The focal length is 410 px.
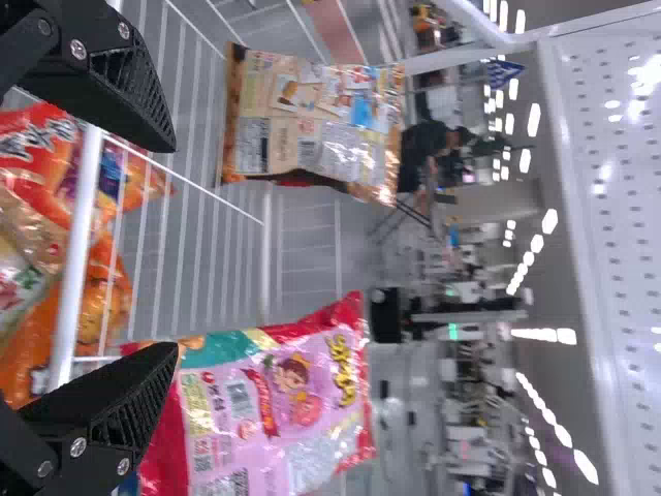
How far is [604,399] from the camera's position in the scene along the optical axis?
0.358m

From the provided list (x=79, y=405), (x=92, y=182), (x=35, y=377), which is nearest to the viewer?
(x=79, y=405)

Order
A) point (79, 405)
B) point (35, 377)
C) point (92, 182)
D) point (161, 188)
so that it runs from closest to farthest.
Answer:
point (79, 405), point (92, 182), point (35, 377), point (161, 188)

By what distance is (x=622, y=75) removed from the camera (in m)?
0.418

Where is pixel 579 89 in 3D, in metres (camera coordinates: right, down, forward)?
(0.261, -0.167, 0.430)

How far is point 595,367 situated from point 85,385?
1.318 ft

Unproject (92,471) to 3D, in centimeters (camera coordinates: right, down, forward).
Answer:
(-6.1, 5.7, 10.1)

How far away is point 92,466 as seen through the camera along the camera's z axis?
101mm

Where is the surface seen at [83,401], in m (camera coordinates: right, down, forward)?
(-0.070, 0.043, 0.112)

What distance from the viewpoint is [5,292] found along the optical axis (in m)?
0.421

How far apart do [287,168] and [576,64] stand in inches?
13.09

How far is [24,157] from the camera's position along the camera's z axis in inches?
16.25

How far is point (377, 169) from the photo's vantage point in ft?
1.504

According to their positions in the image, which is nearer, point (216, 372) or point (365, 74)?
point (216, 372)

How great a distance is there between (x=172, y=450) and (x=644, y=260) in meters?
0.439

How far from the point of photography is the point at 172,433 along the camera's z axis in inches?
11.68

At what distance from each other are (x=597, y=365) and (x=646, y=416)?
0.172 ft

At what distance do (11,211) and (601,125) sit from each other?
608 millimetres

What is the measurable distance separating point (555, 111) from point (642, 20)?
0.127m

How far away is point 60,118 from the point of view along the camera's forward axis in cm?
45.5

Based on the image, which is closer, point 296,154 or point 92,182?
point 92,182

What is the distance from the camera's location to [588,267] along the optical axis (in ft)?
1.262

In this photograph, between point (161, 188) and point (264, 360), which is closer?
point (264, 360)
